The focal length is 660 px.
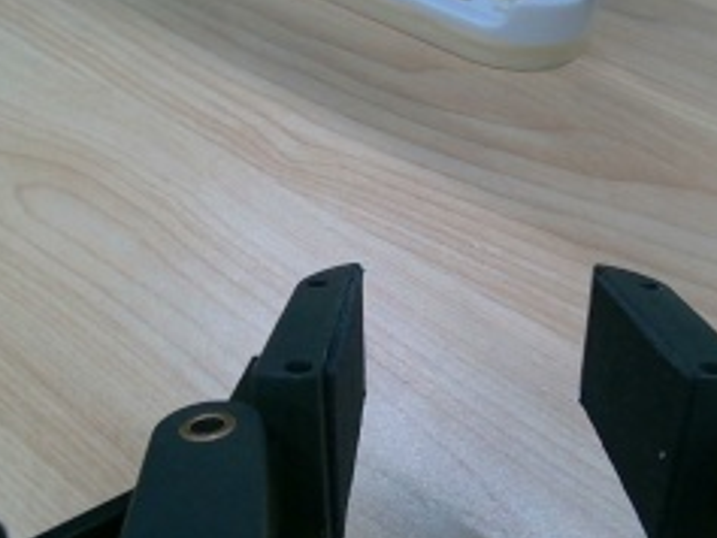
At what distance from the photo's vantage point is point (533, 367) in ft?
0.49

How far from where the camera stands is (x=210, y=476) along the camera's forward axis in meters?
0.06

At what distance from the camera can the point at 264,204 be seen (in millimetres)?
183

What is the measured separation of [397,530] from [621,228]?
0.356ft

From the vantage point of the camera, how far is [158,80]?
0.22m

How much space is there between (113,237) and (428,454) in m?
0.10

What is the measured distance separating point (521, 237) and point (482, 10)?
0.314ft

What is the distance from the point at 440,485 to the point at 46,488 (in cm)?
7.6

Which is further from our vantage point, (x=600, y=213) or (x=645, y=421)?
(x=600, y=213)

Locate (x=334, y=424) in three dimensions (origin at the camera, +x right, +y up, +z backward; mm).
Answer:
(-3, -18, -77)

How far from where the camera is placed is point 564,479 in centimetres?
13.2

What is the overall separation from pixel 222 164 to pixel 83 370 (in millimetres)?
72

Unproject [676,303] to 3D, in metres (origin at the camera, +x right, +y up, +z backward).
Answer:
(0.043, -0.005, -0.085)

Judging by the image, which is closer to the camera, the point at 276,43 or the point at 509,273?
the point at 509,273

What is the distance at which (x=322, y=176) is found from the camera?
0.19m

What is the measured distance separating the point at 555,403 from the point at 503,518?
0.03 m

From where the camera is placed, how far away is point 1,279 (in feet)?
0.53

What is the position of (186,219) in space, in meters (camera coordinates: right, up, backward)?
(-0.044, 0.013, -0.178)

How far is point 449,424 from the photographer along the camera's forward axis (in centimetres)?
14.0

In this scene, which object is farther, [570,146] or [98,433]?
[570,146]

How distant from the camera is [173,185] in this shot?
0.19 meters

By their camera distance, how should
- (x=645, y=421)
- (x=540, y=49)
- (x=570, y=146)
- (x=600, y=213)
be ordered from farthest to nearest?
(x=540, y=49), (x=570, y=146), (x=600, y=213), (x=645, y=421)

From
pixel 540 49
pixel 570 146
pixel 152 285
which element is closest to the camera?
pixel 152 285
